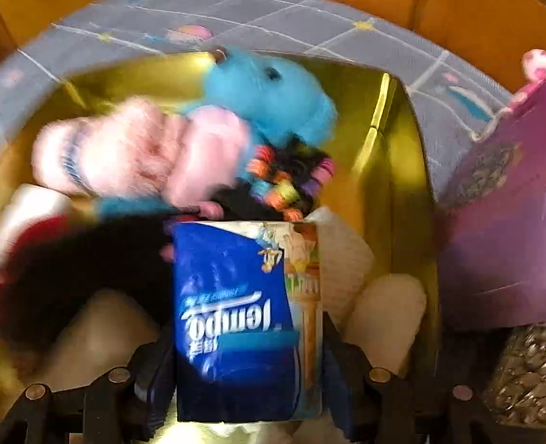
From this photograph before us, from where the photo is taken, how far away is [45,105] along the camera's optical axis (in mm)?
165

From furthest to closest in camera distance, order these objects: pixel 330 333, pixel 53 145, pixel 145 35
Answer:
1. pixel 145 35
2. pixel 53 145
3. pixel 330 333

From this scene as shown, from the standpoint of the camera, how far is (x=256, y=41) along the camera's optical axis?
267 mm

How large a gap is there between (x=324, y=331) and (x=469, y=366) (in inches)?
3.84

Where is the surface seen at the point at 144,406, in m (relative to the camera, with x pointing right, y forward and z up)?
(-0.033, 0.061, -0.049)

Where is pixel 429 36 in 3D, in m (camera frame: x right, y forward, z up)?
(0.229, 0.315, 0.266)

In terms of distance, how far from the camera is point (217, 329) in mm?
88

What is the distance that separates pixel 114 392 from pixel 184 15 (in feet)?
1.450

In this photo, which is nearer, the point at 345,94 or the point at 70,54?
the point at 345,94

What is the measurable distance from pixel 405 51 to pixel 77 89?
32.5 centimetres

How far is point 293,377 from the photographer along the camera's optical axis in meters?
0.087

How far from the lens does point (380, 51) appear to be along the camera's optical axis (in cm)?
26.0

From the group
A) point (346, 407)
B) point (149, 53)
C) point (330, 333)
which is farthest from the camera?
point (149, 53)

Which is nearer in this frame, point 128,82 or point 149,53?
point 128,82

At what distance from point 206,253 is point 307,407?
0.209 feet

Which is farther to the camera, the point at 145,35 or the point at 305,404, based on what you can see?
the point at 145,35

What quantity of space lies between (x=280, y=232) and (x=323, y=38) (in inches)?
10.74

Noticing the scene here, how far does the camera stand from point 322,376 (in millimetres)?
90

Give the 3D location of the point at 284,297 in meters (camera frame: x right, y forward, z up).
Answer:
(0.004, 0.094, -0.025)

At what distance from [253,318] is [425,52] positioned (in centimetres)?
34.6

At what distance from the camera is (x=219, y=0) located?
0.356m

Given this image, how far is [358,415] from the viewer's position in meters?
0.063

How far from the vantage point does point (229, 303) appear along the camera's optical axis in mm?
91
